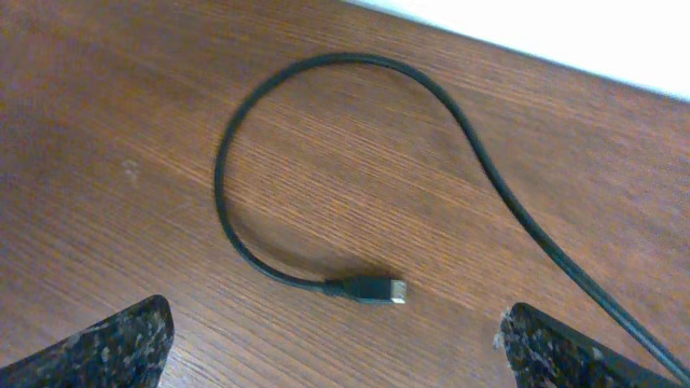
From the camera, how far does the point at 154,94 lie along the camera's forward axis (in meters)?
0.24

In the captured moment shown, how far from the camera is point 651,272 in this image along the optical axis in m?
0.18

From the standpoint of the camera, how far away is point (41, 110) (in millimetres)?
257

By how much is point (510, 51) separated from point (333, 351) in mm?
206

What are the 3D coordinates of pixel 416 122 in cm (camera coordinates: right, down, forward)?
(4.3, -4.4, 21.2)

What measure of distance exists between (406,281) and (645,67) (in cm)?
16.9

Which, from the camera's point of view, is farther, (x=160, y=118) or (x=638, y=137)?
(x=160, y=118)

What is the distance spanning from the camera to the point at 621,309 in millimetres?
178

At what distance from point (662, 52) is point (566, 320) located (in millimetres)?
142

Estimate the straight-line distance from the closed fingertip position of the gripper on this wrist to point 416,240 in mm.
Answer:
114

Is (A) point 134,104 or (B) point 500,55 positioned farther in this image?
(A) point 134,104

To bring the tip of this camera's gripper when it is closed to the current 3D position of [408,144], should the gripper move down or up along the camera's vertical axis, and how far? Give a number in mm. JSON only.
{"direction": "up", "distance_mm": 64}

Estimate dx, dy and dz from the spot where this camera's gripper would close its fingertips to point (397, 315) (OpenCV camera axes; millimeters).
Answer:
(30, 34, 101)

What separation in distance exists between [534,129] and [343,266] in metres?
0.14

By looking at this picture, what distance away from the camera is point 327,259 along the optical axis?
208mm

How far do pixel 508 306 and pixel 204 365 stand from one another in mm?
180

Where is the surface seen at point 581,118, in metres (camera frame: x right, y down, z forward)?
(0.134, -0.044, 0.197)

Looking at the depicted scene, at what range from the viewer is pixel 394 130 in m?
0.21

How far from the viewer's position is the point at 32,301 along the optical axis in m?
0.23

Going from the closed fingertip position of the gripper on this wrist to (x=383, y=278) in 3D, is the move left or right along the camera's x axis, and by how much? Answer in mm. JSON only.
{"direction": "right", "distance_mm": 22}

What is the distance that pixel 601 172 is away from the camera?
191 millimetres

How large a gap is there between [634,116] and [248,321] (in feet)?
0.82

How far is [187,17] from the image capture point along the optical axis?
250 millimetres

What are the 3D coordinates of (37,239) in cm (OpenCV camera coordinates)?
(-21.4, 3.1, 24.0)

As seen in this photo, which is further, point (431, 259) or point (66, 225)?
point (66, 225)
